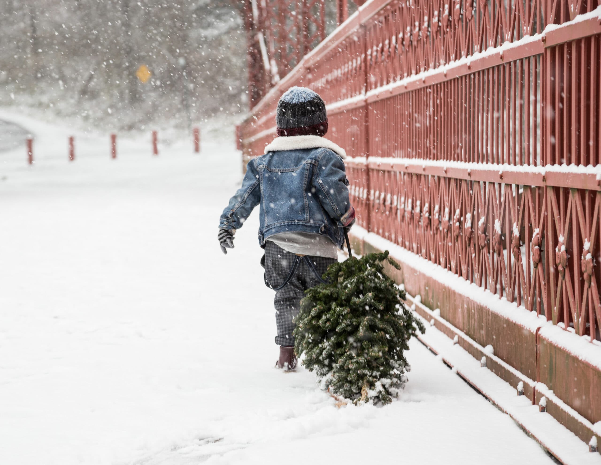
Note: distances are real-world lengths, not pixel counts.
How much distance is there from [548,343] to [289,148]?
1.59 meters

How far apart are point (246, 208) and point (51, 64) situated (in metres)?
53.8

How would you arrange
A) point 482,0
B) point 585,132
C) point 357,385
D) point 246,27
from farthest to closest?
point 246,27
point 482,0
point 357,385
point 585,132

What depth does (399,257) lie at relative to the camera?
580 cm

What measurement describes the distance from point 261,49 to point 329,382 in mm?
20997

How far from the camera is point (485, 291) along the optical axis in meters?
3.99

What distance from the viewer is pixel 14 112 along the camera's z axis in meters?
49.2

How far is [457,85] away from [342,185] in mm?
1173

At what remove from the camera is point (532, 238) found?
324 cm

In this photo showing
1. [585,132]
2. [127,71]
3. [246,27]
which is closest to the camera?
[585,132]

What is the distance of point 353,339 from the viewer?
132 inches

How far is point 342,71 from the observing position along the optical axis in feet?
27.5

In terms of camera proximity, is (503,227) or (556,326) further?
(503,227)

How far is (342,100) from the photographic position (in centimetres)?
842

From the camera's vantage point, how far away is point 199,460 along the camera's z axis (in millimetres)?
2826

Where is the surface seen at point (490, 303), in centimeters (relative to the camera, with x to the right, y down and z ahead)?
(92, 35, 381)

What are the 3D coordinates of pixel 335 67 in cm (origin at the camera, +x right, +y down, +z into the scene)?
(39, -186, 882)

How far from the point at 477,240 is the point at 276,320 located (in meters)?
1.15

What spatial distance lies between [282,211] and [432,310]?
1.55 metres

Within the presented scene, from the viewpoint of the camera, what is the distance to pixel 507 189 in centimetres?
361

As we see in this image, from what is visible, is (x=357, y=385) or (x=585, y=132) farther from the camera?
(x=357, y=385)

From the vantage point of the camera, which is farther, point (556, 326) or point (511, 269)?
point (511, 269)

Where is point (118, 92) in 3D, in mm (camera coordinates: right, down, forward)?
(-12194, -9383, 52562)
